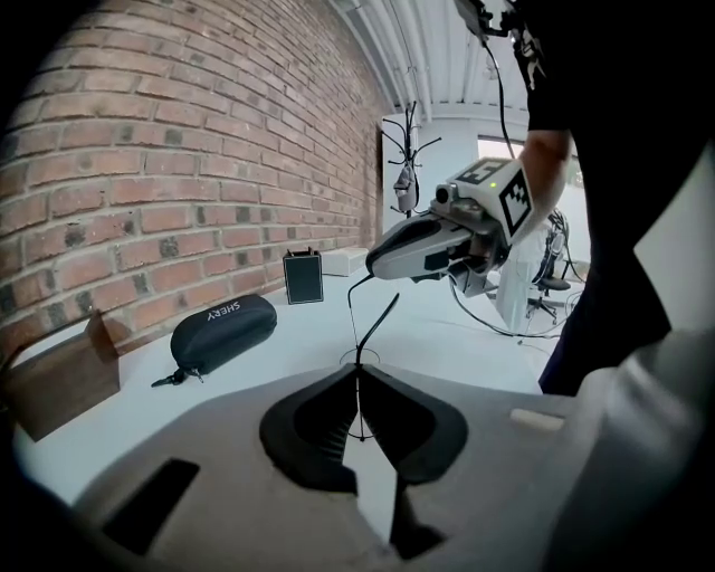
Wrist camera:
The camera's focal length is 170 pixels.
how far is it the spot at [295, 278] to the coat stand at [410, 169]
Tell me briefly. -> Best guess: 959 millimeters.
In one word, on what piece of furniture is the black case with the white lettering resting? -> Table
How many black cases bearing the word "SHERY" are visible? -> One case
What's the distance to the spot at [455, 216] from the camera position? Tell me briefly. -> Around 162 millimeters.
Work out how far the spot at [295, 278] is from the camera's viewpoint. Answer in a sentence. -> The spot at [295, 278] sits about 376 millimeters away.
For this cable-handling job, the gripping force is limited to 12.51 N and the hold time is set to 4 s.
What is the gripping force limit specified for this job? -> 12.51 N
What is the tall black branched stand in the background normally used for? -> It is normally used for hanging coats, hats and bags.
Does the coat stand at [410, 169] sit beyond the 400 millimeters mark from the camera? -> yep
